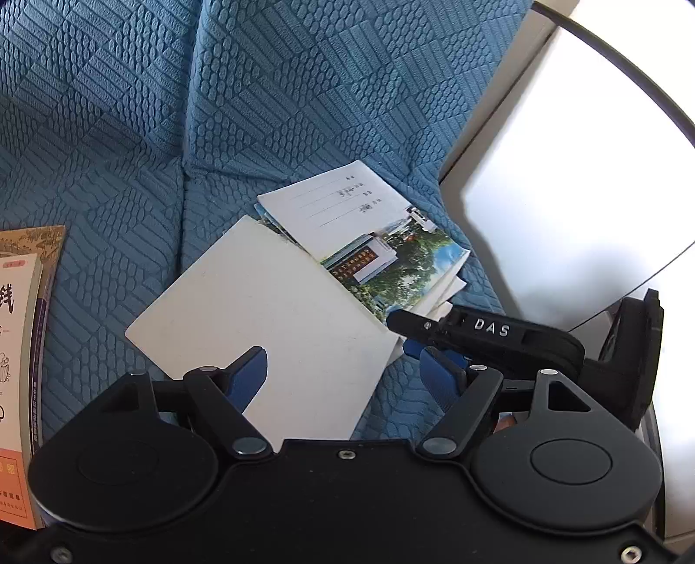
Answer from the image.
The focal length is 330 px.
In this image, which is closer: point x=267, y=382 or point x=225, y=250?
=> point x=267, y=382
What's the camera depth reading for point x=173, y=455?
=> roughly 5 centimeters
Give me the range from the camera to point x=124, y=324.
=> roughly 22 centimeters
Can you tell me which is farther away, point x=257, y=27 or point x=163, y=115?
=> point x=163, y=115
